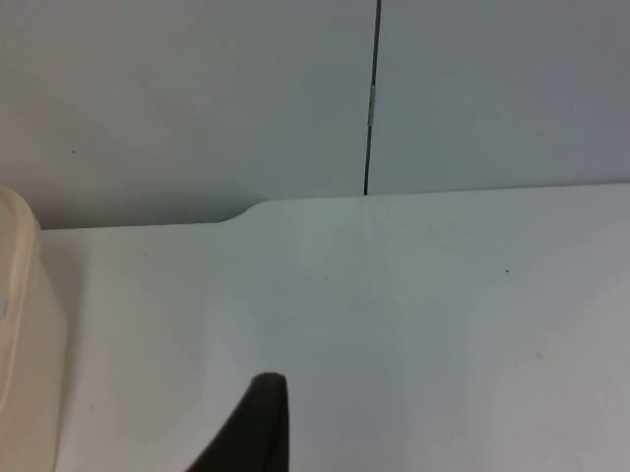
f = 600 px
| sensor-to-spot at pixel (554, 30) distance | 48.7 cm |
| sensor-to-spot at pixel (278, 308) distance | 56.9 cm |
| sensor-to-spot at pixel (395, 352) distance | 53.5 cm |
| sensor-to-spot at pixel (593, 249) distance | 60.5 cm |
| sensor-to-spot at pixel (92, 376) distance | 52.9 cm |
